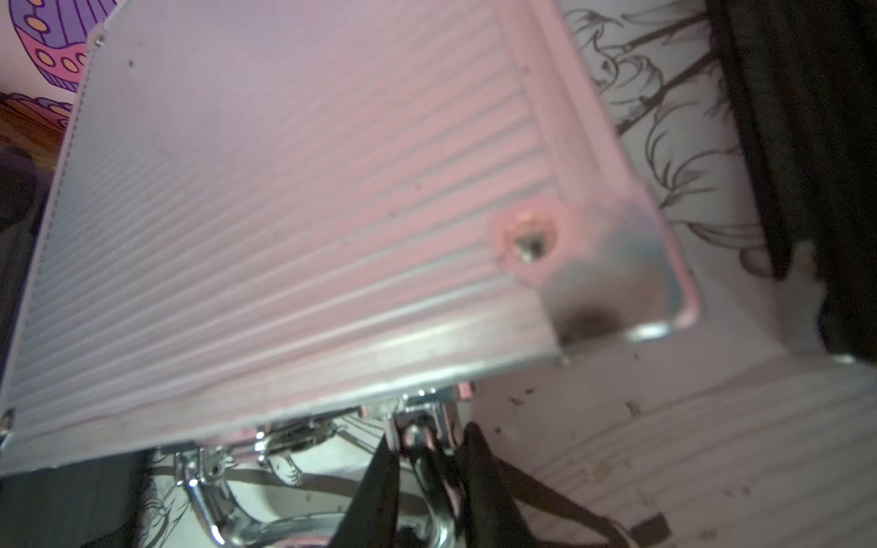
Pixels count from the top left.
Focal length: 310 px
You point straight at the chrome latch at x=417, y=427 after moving 0.004 meters to the left and 0.013 meters up.
